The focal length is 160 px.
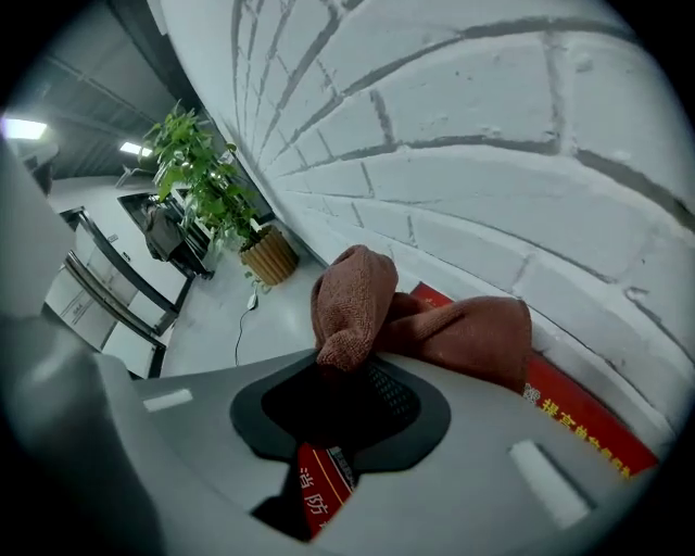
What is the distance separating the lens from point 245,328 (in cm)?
114.0

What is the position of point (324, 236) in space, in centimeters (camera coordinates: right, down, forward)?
(-8.8, -14.4, 59.9)

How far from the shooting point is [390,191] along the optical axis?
6.59 inches

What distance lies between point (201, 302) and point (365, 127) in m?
2.753

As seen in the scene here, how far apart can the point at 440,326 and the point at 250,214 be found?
1.325m

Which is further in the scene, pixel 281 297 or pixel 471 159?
pixel 281 297

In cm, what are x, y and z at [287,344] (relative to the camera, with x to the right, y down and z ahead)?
(-36.1, 41.8, 90.3)

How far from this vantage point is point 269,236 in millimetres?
1179

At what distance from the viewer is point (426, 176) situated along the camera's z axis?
0.118 meters

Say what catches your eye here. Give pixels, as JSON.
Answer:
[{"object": "red box", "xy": [582, 411]}, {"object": "cloth", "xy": [418, 320]}]

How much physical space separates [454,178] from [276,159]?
0.530 m

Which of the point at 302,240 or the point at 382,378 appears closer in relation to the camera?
the point at 382,378

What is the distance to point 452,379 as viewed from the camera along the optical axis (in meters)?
0.062

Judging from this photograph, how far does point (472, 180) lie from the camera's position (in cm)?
8.7

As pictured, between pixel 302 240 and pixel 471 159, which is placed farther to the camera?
pixel 302 240

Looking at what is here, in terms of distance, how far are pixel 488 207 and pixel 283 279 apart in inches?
54.89

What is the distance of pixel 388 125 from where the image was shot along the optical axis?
10.7cm

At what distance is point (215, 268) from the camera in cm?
238.6
